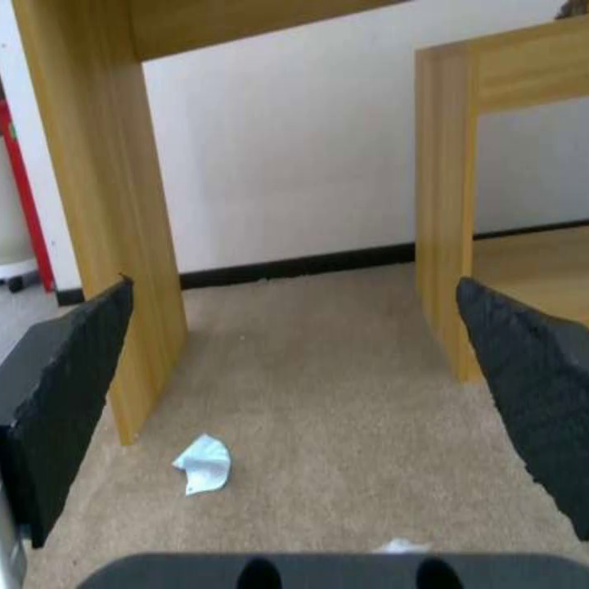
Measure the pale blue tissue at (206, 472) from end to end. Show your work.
Actual span: about 9.8 cm
Edges: (194, 441), (214, 490)
Apparent span = sqrt((214 - 194)^2 + (490 - 441)^2) = 53 px
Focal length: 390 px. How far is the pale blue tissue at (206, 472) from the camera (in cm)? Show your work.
Depth = focal length * actual span / apparent span = 390 * 9.8 / 53 = 72.1 cm
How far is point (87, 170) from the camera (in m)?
0.709
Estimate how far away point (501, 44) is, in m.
0.633
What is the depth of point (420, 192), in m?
0.993
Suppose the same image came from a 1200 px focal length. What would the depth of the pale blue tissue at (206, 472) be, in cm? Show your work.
Depth = focal length * actual span / apparent span = 1200 * 9.8 / 53 = 221.9 cm
